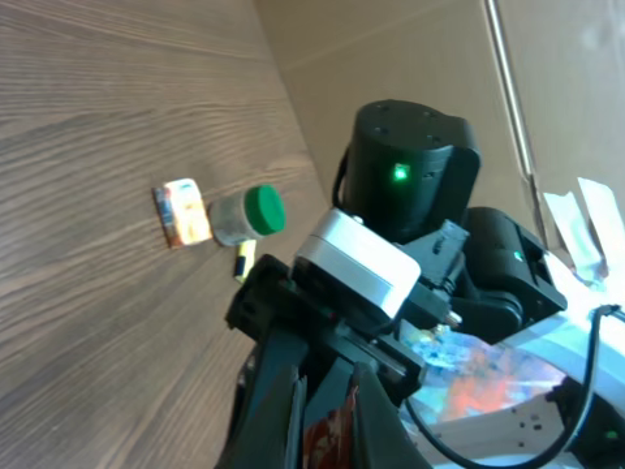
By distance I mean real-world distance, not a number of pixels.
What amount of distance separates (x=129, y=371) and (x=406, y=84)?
73.1cm

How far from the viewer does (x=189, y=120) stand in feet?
1.92

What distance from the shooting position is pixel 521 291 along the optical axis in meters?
0.25

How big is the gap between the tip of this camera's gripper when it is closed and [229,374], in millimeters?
459

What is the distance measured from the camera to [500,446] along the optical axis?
0.42 meters

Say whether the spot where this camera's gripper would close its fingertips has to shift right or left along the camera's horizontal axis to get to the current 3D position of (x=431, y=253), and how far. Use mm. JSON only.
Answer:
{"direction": "right", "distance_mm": 65}

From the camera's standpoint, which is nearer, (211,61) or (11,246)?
(11,246)

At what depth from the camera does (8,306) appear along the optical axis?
313mm

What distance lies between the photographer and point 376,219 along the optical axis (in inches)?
9.31

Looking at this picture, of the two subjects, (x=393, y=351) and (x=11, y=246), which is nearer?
(x=393, y=351)

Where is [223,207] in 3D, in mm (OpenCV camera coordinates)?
(-115, -35, 551)

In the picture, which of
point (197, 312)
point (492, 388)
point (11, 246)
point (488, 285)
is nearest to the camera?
point (488, 285)

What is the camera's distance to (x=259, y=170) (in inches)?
28.87

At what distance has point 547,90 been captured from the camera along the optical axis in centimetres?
79.4

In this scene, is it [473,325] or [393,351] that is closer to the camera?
[393,351]

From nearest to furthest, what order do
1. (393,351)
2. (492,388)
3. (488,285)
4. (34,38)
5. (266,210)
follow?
(393,351) → (488,285) → (34,38) → (266,210) → (492,388)

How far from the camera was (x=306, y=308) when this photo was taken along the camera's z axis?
0.665ft

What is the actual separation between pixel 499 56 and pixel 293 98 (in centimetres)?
42.2

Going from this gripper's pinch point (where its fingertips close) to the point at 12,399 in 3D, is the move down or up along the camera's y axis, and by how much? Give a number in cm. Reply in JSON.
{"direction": "down", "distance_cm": 8.3}

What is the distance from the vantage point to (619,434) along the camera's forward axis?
1.147 feet

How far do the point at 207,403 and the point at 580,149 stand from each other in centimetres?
80.6

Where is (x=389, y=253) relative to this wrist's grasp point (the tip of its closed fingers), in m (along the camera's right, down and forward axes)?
(0.029, -0.027, 0.065)

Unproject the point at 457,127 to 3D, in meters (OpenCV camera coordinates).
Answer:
(0.080, -0.059, 0.232)

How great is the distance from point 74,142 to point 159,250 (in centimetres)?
13.7

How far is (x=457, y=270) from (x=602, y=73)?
75.7 cm

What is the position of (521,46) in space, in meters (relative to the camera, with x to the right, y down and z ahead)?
(0.392, -0.353, 0.782)

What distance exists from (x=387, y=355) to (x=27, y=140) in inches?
13.71
